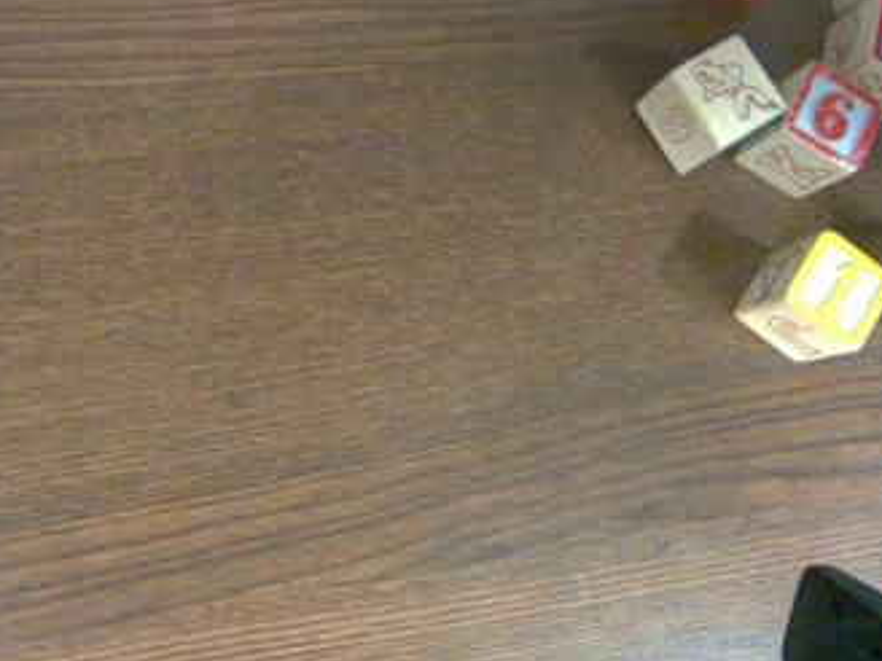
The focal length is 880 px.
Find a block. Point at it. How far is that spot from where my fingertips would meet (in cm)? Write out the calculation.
Where the fingertips would meet: at (356, 622), depth ≈ 9.5 cm
Block: at (813, 302), depth ≈ 27.9 cm
Forward = object depth − fingertip depth = 27.9 − 9.5 = 18.4 cm
Right of the fingertips ≈ 14.5 cm
Down from the fingertips ≈ -3.7 cm
Distance = √(forward² + right² + down²) = √(18.4² + 14.5² + (-3.7)²) = 23.7 cm
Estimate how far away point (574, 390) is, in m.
0.294
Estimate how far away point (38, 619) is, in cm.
25.8
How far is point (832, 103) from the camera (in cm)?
29.3
